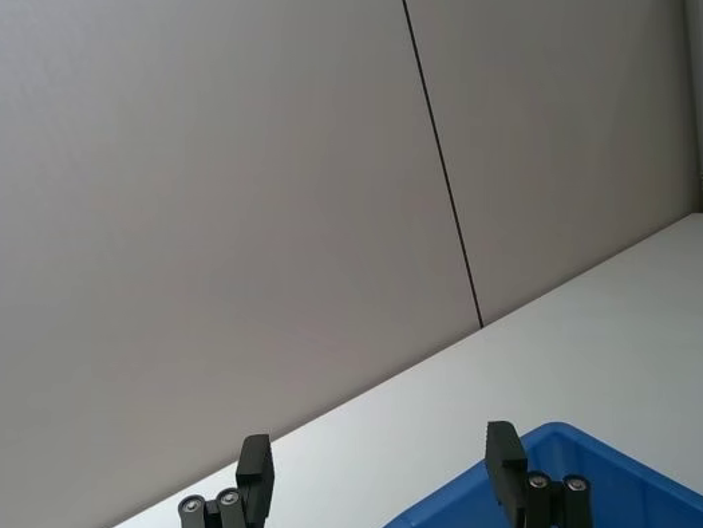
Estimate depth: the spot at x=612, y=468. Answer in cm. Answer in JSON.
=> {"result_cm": 30.4}
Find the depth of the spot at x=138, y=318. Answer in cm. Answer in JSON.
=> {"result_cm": 46.9}
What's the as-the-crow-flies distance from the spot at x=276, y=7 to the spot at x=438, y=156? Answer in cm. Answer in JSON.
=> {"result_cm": 22.5}
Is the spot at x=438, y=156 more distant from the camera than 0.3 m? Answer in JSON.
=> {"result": true}
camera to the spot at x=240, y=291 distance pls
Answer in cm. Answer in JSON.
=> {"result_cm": 50.7}
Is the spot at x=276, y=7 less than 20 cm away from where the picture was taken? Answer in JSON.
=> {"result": false}
